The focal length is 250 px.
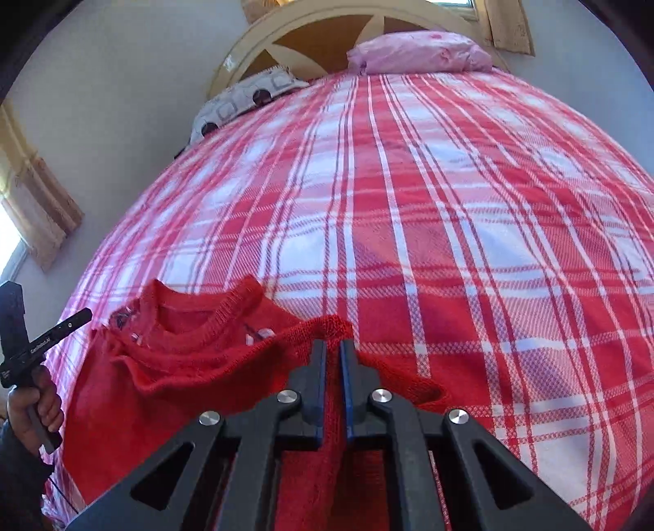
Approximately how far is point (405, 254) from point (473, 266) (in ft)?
0.168

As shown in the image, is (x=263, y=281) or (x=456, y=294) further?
(x=263, y=281)

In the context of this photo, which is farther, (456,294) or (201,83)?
(201,83)

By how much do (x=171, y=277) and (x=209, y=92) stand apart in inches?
63.42

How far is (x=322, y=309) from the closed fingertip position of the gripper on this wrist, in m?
0.047

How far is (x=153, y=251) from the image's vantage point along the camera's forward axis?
0.322 metres

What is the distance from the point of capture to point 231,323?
0.184m

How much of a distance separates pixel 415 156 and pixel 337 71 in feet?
4.068

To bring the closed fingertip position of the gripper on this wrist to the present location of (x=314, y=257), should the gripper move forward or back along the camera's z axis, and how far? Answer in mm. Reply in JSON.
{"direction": "forward", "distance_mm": 75}

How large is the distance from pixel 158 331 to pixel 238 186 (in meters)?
0.251

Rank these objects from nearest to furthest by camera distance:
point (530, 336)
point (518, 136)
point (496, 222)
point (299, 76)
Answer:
point (530, 336)
point (496, 222)
point (518, 136)
point (299, 76)

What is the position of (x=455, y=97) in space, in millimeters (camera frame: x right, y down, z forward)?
(268, -394, 381)

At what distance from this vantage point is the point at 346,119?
0.409m

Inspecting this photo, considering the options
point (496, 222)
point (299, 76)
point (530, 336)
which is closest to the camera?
point (530, 336)

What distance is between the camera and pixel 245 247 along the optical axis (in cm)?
24.8

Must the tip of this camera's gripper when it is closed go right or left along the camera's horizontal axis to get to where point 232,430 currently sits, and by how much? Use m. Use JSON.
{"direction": "left", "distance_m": 0.029}

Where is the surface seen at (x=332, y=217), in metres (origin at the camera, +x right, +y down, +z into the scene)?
(0.003, -0.060, 0.230)

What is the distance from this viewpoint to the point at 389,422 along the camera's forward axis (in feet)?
0.212

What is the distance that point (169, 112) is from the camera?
4.094 feet

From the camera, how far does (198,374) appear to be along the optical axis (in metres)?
0.162

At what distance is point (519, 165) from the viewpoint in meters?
0.205

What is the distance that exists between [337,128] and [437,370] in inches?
16.47

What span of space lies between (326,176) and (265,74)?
1.012 metres

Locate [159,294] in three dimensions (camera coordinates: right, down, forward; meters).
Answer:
(-0.191, 0.014, 0.235)

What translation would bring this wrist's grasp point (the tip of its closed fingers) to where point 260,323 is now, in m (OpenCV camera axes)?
(-0.052, -0.006, 0.047)

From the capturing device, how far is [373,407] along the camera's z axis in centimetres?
7.2

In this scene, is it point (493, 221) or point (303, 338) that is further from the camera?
point (493, 221)
